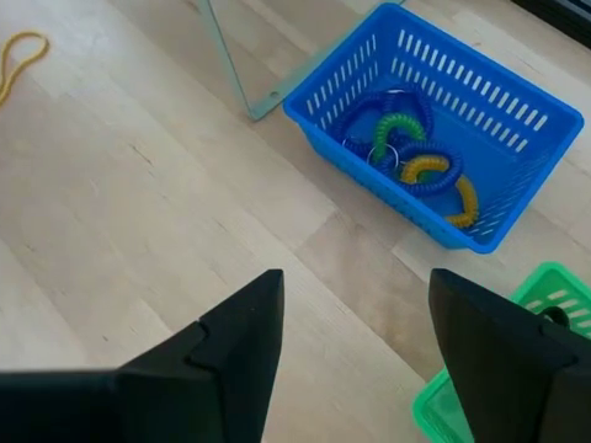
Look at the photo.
the spot at pixel (527,295) camera depth:
20.6 cm
the spot at pixel (246,310) camera depth:
7.8 cm
the spot at pixel (294,276) camera depth:
27.4 cm
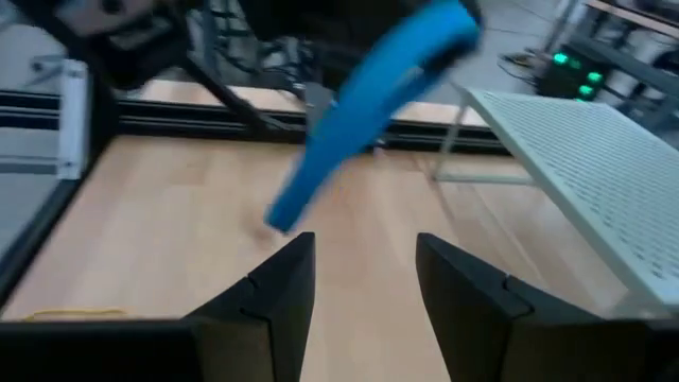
the spot at pixel (344,288) camera depth:
37.2 cm
the spot at pixel (429,136) camera depth:
62.7 cm
the spot at pixel (437,307) camera depth:
9.0 cm
